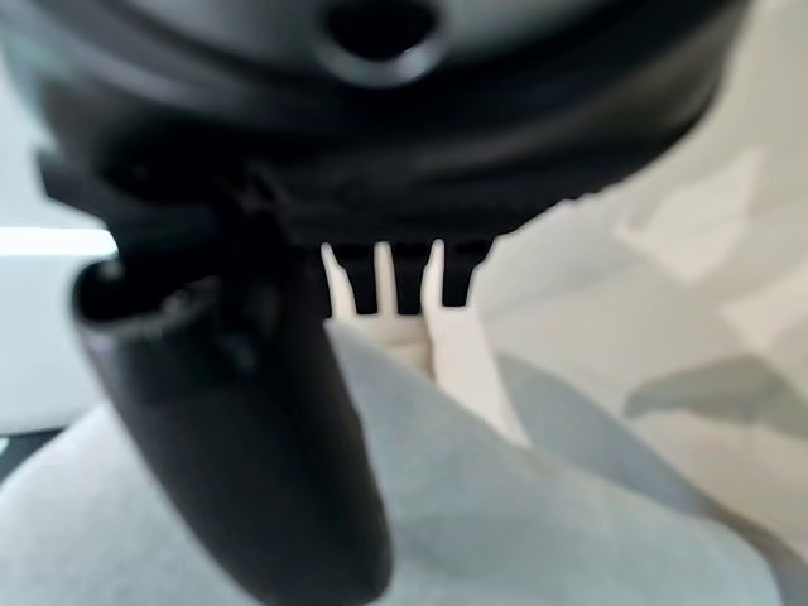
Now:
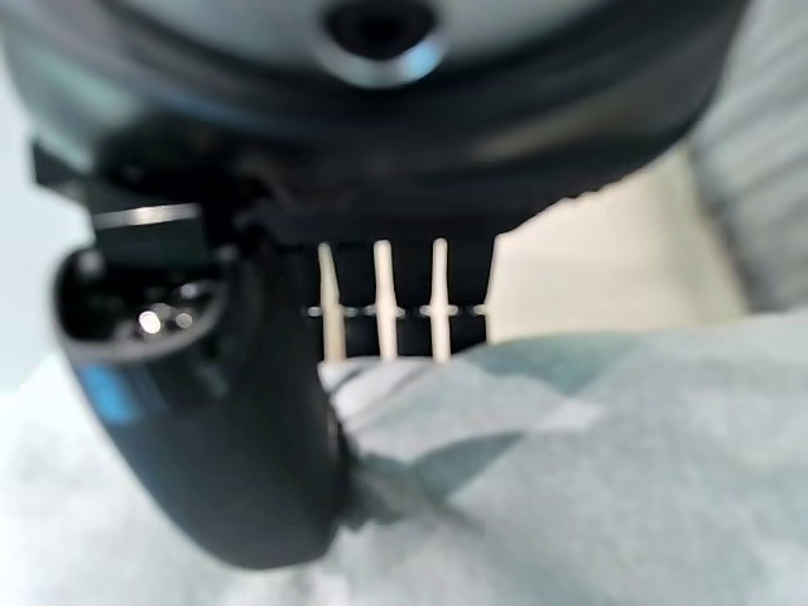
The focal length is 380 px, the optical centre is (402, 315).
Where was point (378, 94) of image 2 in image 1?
on the gripper
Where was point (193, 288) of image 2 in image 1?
moved
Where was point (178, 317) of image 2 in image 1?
moved
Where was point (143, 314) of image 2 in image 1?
moved
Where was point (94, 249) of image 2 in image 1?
on the gripper
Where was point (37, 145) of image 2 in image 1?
on the gripper
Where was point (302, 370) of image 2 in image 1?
on the gripper
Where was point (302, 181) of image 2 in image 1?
on the gripper
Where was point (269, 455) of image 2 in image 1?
on the gripper
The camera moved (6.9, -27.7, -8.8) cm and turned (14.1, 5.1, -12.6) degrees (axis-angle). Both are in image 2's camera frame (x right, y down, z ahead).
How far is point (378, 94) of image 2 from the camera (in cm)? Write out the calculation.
Match in image 1: it moves with the camera, so can't triangulate
Estimated depth ≈ 4.5 cm
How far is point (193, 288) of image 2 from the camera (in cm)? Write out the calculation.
Match in image 1: it moved, so can't triangulate
Estimated depth ≈ 6.0 cm
